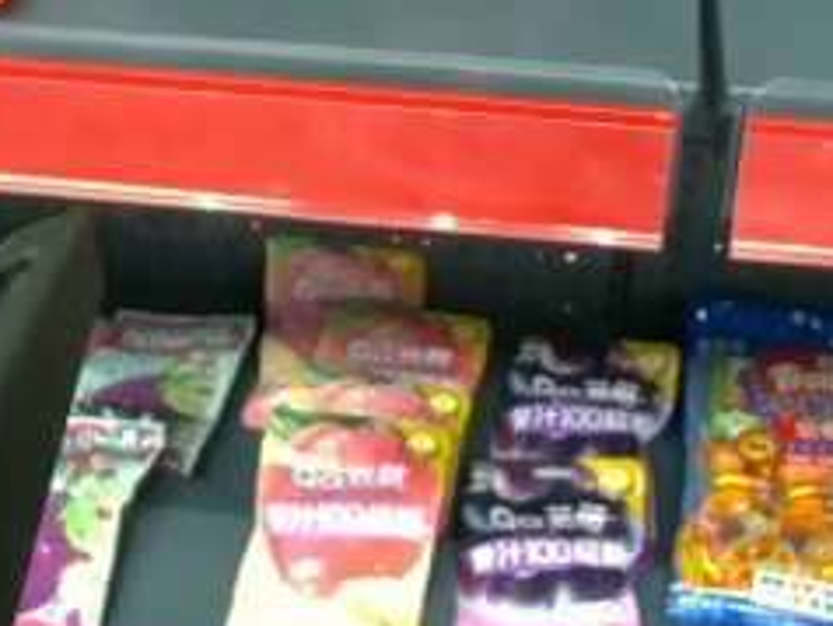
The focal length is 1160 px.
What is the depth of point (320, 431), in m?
0.699
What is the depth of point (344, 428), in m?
0.700
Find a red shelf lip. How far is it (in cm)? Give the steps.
Position in the image: (82, 131)
Edges: (1, 190), (10, 61)
Apparent size = sqrt((10 - 1)^2 + (190 - 61)^2) = 129 px
True size: about 4.0 cm
Distance from the camera = focal length * true size / apparent size = 1160 * 4.0 / 129 = 36.0 cm
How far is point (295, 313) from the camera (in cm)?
76.3
